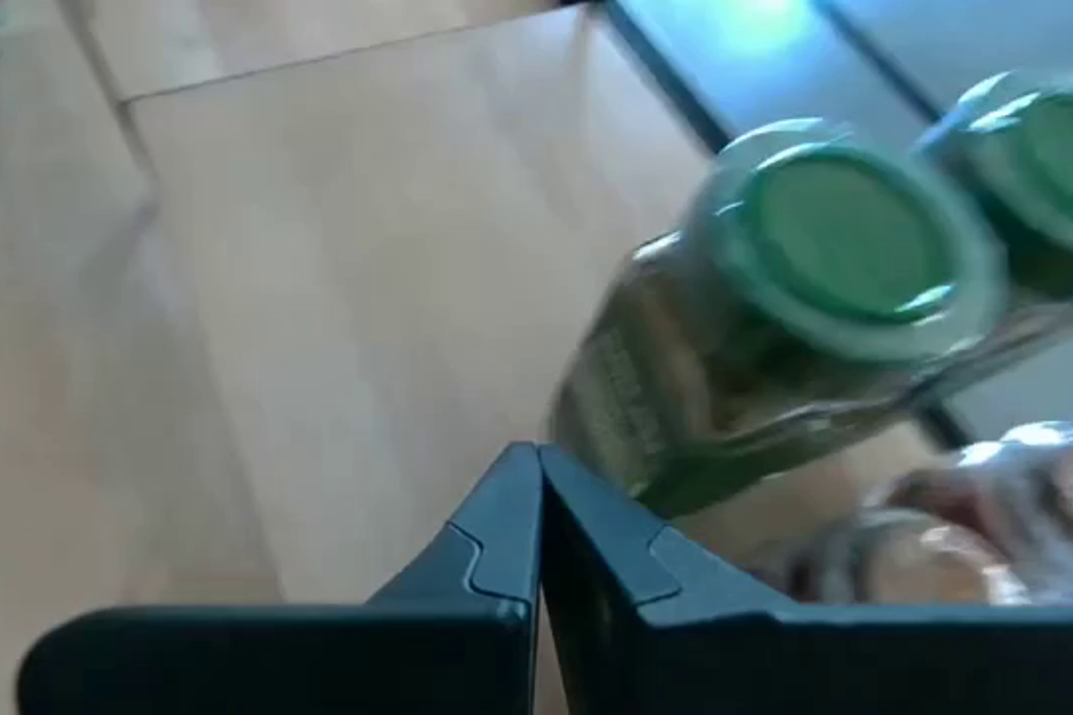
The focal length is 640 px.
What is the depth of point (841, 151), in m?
0.101
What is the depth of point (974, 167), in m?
0.106
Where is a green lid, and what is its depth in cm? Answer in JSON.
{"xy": [847, 231], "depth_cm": 9.4}
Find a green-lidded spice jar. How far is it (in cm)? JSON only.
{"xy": [1014, 142], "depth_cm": 10.5}
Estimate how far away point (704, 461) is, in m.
0.120
